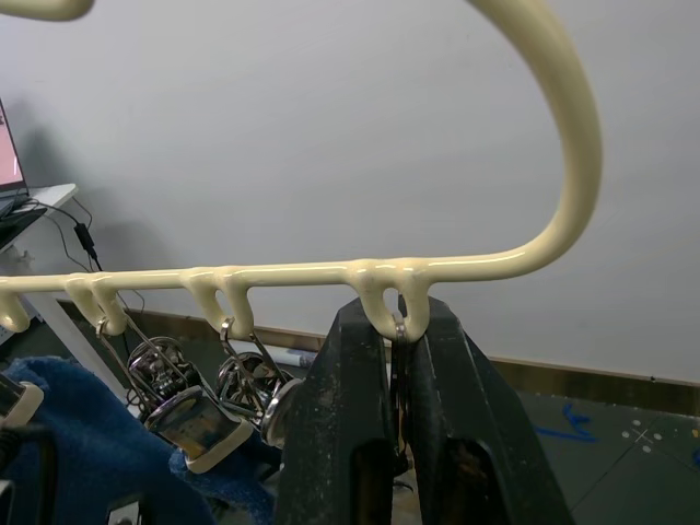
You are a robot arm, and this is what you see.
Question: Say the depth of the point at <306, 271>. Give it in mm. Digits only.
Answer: 81

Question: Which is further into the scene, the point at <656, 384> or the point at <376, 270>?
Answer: point at <656, 384>

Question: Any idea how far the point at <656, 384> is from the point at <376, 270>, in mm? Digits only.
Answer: 1067

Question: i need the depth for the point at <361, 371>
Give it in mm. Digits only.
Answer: 68

